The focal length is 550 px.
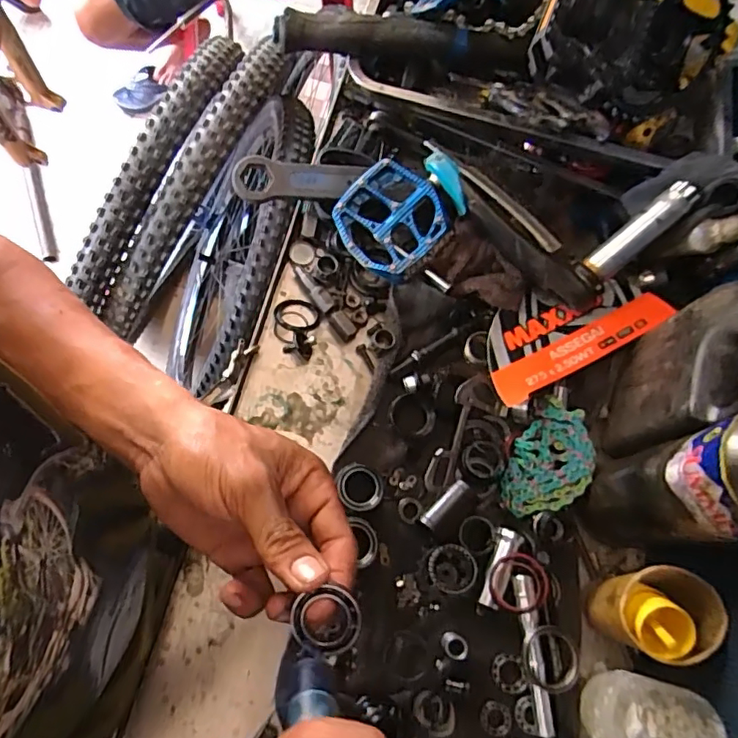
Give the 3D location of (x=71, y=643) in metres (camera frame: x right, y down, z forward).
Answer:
(-0.179, 0.164, 0.309)

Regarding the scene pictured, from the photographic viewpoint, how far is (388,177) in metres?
0.57

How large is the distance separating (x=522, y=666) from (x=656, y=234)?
41.4cm

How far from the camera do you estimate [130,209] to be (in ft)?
2.62

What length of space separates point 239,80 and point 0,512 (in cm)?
78.8

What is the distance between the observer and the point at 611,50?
1.375 feet

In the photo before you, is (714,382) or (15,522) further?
(714,382)

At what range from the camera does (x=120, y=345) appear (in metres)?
0.33

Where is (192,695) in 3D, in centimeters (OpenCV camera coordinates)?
(-15.4, 28.0, 45.6)

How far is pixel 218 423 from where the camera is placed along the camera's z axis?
0.948 ft

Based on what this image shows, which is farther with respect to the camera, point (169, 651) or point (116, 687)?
point (169, 651)

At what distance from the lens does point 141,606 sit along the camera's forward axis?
0.41m

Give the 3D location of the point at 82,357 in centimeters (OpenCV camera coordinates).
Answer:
(-17.9, -0.7, 32.2)

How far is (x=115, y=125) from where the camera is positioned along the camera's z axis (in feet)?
6.41

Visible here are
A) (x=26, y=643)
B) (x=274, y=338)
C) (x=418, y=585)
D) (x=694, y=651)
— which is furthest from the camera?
(x=274, y=338)

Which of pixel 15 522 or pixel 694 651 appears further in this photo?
pixel 694 651

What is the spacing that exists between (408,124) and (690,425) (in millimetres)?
420

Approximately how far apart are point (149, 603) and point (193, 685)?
0.305ft

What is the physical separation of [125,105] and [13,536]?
167.8 centimetres

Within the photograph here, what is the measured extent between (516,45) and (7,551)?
0.61 metres

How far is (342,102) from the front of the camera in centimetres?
67.8

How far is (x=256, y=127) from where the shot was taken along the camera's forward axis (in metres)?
1.06

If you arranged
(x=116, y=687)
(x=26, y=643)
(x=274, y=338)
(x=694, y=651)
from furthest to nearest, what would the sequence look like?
(x=274, y=338)
(x=694, y=651)
(x=116, y=687)
(x=26, y=643)
